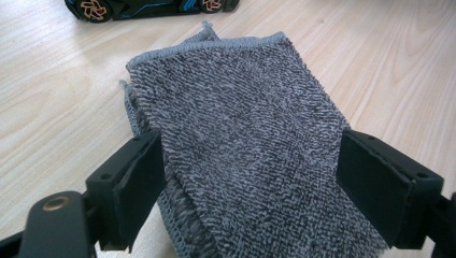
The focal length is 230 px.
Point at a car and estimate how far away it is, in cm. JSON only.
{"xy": [96, 11], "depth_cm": 17.4}
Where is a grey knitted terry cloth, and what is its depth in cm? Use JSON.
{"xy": [254, 202], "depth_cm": 11.0}
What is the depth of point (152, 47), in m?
0.177
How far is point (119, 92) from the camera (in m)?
0.155
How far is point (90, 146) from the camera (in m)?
0.136
